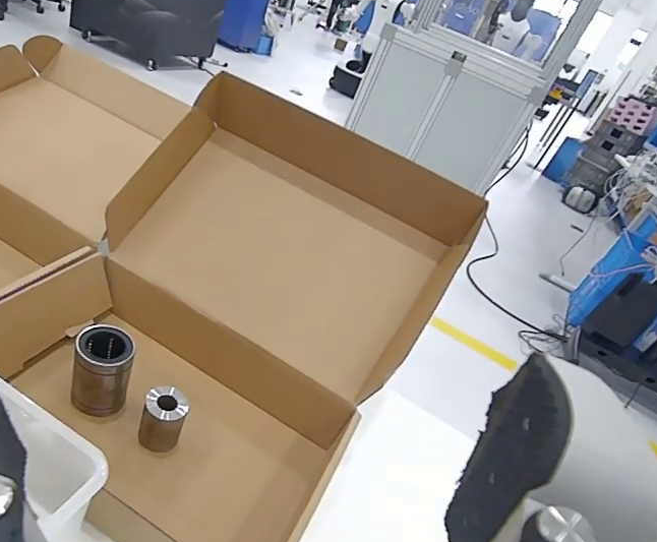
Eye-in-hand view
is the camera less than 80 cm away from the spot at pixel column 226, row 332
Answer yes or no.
yes
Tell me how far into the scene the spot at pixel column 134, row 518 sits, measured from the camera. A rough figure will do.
30 cm
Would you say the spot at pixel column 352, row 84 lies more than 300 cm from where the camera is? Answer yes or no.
yes
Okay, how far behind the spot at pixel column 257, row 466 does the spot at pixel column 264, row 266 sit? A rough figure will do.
8 cm
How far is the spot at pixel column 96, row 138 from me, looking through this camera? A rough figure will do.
64 cm
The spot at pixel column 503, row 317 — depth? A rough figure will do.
240 cm
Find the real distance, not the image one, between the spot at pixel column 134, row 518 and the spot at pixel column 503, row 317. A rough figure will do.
230 cm
